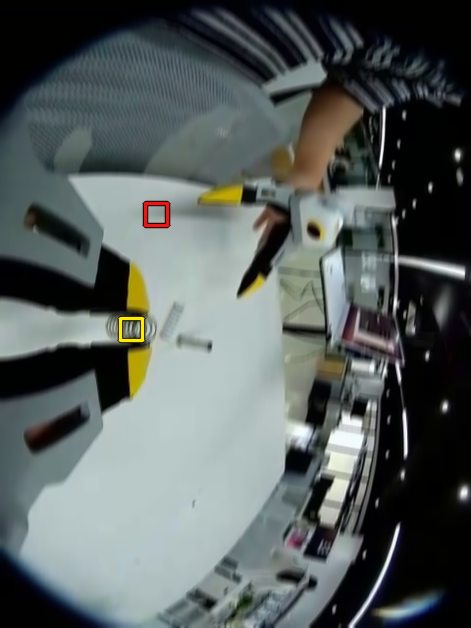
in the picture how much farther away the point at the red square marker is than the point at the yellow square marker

Around 12.3 centimeters deeper.

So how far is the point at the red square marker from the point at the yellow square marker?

About 19.8 centimeters apart.

